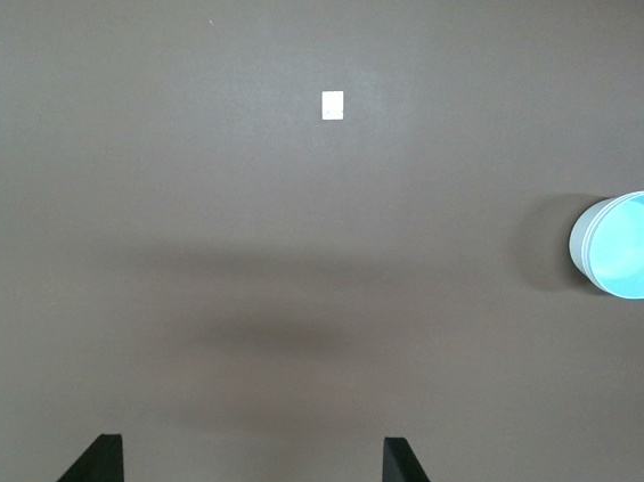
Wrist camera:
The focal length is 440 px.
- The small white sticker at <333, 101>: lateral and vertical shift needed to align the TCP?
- 0.066 m to the right and 0.230 m up
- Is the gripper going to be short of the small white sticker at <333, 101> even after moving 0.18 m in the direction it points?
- yes
